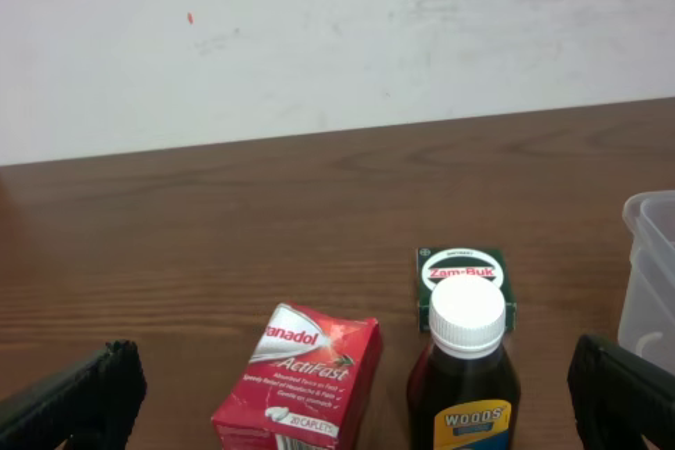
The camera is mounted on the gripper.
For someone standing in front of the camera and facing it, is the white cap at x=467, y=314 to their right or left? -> left
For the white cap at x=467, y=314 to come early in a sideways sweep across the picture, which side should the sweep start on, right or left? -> right
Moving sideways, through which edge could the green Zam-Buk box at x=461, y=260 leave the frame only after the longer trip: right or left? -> left
